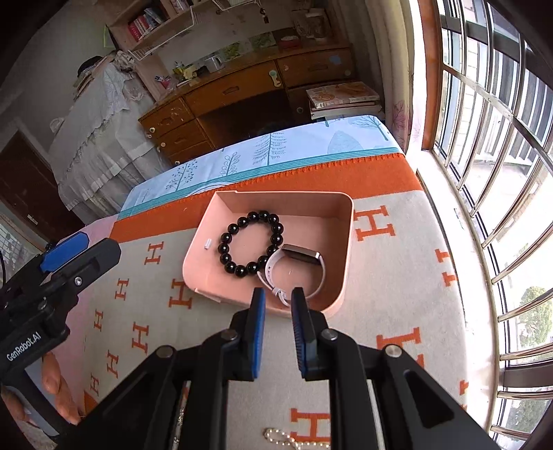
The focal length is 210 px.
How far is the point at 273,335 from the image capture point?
204mm

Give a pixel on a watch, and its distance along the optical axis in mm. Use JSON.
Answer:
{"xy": [298, 266], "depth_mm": 232}

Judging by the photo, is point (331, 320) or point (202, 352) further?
point (331, 320)

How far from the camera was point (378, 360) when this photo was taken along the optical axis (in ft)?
0.206

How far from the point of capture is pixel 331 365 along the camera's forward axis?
6.3cm

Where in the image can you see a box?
[347, 242]

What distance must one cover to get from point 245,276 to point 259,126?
129.7 centimetres

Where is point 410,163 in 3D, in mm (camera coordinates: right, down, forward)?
(453, -254, 583)

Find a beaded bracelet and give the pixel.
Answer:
(250,244)

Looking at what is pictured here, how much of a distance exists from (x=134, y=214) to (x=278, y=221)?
0.386m

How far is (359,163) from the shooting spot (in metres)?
0.281

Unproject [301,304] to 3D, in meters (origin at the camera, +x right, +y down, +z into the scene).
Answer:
(0.012, 0.032, 0.097)

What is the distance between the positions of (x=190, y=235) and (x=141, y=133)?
1.205 m

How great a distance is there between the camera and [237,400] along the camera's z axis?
0.175 meters

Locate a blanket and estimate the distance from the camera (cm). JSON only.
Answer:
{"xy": [397, 287], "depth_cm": 18.7}

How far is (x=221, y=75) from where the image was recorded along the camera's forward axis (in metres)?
0.737

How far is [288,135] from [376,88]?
58.4 cm

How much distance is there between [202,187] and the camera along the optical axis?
37.5 centimetres

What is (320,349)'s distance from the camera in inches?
2.85

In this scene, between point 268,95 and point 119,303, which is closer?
point 119,303

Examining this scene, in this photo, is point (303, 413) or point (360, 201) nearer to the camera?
point (303, 413)
